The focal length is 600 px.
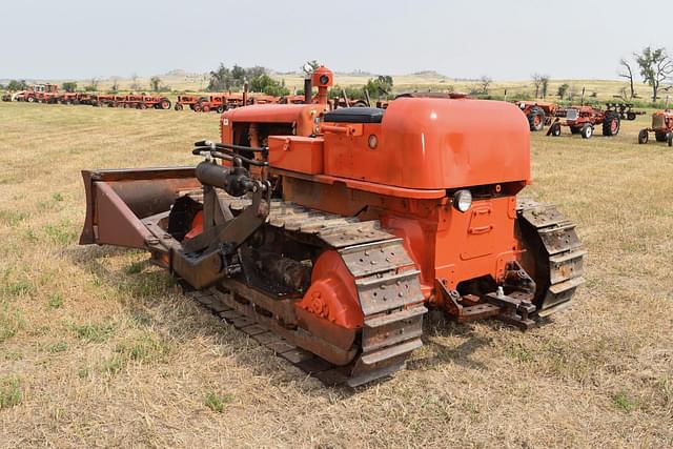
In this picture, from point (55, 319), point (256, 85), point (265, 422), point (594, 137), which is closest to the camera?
point (265, 422)

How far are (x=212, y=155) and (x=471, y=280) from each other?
8.57 ft

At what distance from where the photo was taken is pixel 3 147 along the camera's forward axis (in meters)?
19.8

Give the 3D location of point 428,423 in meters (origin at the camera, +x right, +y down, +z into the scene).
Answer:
(0.60, 1.30, 3.93)

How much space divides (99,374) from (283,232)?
1.75 meters

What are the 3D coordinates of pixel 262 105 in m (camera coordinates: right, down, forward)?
(-0.95, -1.53, 7.73)

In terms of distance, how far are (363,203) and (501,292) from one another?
4.35 feet

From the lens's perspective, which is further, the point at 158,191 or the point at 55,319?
the point at 158,191

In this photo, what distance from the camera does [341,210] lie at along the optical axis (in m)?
5.29

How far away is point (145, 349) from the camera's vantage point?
4.82 meters

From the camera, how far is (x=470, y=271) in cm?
495

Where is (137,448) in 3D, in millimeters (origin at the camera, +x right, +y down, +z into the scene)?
(-1196, 1344, 3602)

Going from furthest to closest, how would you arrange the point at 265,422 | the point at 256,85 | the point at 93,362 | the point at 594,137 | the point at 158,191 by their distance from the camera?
the point at 256,85 → the point at 594,137 → the point at 158,191 → the point at 93,362 → the point at 265,422

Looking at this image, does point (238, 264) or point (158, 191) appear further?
point (158, 191)

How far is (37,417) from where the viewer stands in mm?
3879

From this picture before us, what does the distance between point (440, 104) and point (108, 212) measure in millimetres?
4106

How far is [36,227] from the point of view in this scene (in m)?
8.72

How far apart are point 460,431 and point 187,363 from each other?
2129 mm

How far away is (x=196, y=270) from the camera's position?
18.3 feet

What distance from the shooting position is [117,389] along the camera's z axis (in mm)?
4246

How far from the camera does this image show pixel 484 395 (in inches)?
169

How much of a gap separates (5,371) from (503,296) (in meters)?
3.86
